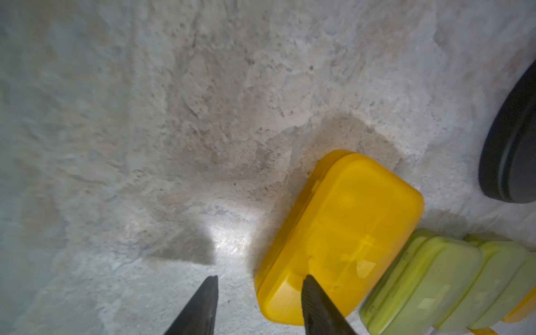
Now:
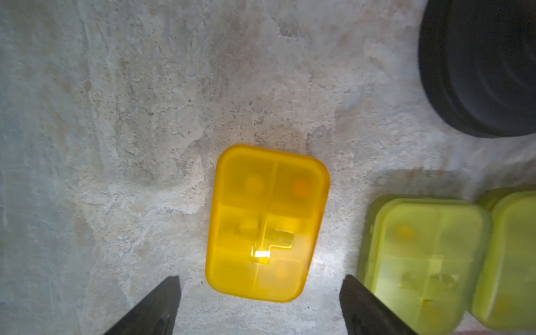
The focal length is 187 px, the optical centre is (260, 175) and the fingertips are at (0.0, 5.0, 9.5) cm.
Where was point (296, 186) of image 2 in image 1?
[390, 215]
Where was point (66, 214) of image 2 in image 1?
[9, 187]
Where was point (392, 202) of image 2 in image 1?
[436, 239]
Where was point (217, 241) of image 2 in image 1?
[293, 263]
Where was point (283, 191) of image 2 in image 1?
[379, 220]
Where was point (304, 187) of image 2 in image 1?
[397, 218]
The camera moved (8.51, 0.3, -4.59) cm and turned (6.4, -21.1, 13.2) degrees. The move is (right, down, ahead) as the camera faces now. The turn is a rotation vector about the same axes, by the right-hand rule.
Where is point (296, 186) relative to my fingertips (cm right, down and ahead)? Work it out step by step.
Same point in image 1: (390, 215)
Lens distortion: small
Without the rotation = (390, 215) rotated by (-6.4, 21.1, -13.2) degrees = (557, 205)
Parallax in x = 557 - 296 = 261 px
Pixels from centre = 557 - 260 = 297 px
Depth = (focal length * move right - pixels from centre * move ahead) / parallax = (187 * 8.51 - 297 * (-4.59)) / 261 = (1591.37 - (-1363.23)) / 261 = 2954.6 / 261 = 11.3 cm
Right of the camera = (x - centre x) * depth / focal length = (296 - 260) * 11.3 / 187 = 2.2 cm
Down from the camera = (y - centre y) * depth / focal length = (186 - 175) * 11.3 / 187 = 0.7 cm
From the fingertips = (right, down, depth) - fingertips = (2.2, 0.7, 11.3) - (0.0, 5.0, 9.5) = (2.2, -4.3, 1.8) cm
Would the fingertips close on that exact spot? no
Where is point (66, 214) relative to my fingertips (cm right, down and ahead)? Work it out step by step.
Same point in image 1: (9, 187)
Lens distortion: small
Without the rotation = (9, 187) rotated by (-6.4, 21.1, -13.2) degrees = (147, 237)
Parallax in x = 147 - 66 = 81 px
Pixels from centre = 147 - 260 = -113 px
Depth = (focal length * move right - pixels from centre * move ahead) / parallax = (187 * 8.51 - (-113) * (-4.59)) / 81 = (1591.37 - 518.67) / 81 = 1072.7 / 81 = 13.2 cm
Right of the camera ~ -13.7 cm
Down from the camera ~ 2.5 cm
From the fingertips = (right, down, depth) - fingertips = (-13.7, 2.5, 13.2) - (0.0, 5.0, 9.5) = (-13.7, -2.5, 3.7) cm
Would the fingertips close on that exact spot? no
